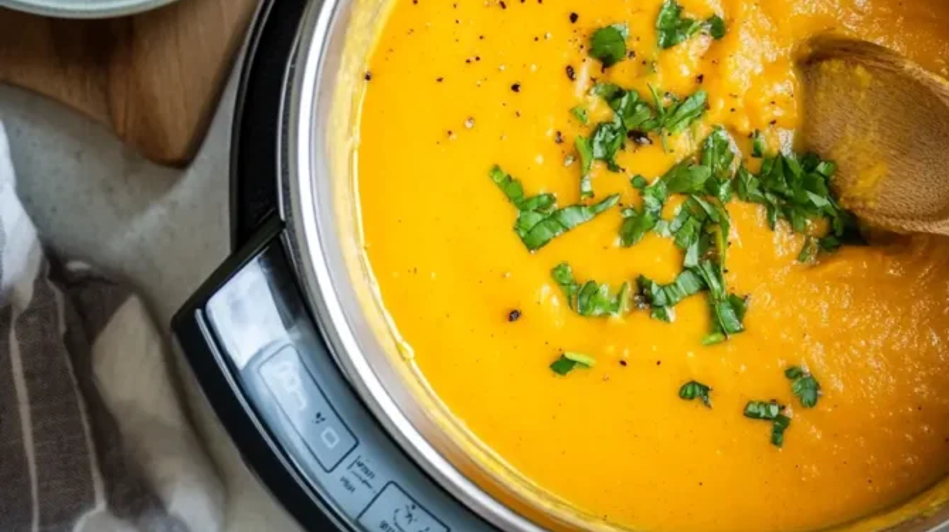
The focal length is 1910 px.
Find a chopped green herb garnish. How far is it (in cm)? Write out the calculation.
Location: (544, 212)
Opposite edges: (489, 176), (598, 215)
Apparent span = sqrt((598 - 489)^2 + (215 - 176)^2) = 116 px
Real span: about 3.1 cm
Depth = focal length * real span / apparent span = 1910 * 3.1 / 116 = 51.0 cm
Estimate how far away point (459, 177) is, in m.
0.51
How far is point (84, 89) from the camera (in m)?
0.57
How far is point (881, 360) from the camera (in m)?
0.53
